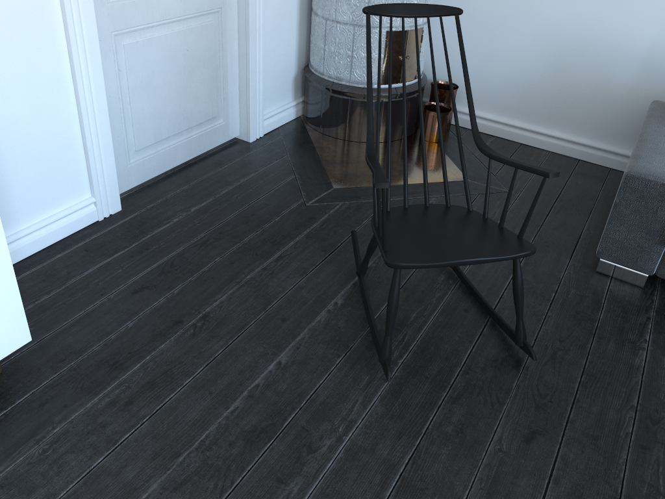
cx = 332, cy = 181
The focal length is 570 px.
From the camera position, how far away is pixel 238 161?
310 cm

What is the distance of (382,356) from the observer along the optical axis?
1.84m

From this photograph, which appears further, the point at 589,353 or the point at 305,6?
the point at 305,6

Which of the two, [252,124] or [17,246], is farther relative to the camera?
[252,124]

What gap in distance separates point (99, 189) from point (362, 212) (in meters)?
1.18

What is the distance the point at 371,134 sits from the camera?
2013 mm

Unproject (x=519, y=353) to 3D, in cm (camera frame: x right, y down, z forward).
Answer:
(65, 60, 198)

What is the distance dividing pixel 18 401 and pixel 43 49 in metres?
1.20

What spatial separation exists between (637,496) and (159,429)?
1327 mm

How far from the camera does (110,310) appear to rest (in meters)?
2.04

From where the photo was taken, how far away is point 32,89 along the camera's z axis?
2091 millimetres

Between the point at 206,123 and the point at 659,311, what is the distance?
2.27m

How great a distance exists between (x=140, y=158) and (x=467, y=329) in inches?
66.1

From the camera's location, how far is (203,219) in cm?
258

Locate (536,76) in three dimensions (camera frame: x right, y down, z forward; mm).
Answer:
(1198, -614, 3366)

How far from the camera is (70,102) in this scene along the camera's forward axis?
224 centimetres

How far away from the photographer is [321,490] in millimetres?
1502

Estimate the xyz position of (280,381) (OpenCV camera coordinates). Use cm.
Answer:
(-16, 63, 181)

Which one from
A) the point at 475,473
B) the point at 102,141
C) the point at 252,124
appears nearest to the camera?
the point at 475,473

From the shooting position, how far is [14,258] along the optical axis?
2.22 meters

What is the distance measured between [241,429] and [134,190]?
147 cm

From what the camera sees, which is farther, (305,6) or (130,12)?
(305,6)

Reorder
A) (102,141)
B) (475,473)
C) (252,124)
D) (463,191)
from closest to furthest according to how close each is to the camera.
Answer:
(475,473), (102,141), (463,191), (252,124)
